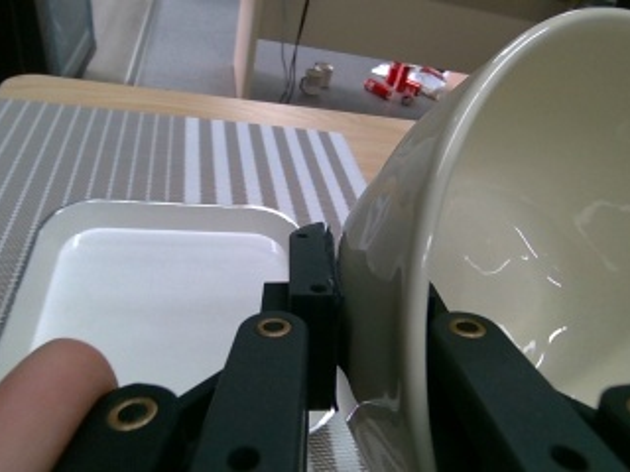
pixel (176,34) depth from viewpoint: 2.18m
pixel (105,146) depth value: 0.32m
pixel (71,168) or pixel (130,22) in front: pixel (71,168)
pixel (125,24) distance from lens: 2.13m
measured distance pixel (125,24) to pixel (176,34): 0.25m
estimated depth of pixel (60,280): 0.23m
